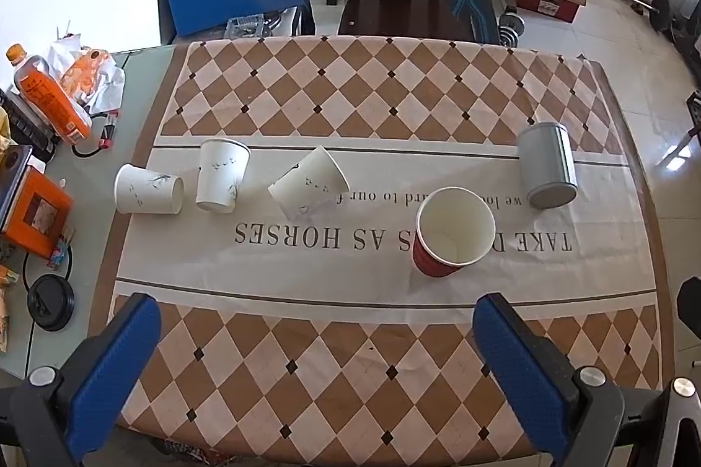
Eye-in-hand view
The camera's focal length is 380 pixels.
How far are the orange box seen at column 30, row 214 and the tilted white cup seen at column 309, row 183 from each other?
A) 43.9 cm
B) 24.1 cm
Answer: A
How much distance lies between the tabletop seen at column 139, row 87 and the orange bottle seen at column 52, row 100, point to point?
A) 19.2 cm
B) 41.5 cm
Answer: A
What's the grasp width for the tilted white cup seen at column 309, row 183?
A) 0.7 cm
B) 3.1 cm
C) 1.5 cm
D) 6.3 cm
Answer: D
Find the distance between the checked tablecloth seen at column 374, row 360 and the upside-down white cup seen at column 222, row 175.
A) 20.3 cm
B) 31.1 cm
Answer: B
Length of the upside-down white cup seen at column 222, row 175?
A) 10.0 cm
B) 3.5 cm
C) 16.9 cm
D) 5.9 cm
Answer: A
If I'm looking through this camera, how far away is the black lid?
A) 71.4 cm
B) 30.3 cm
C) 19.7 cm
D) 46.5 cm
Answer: D
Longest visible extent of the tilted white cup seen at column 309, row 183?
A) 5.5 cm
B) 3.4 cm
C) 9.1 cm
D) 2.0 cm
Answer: C
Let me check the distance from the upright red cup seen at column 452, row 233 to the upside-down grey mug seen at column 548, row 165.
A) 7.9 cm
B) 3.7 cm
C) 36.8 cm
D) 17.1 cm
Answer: D
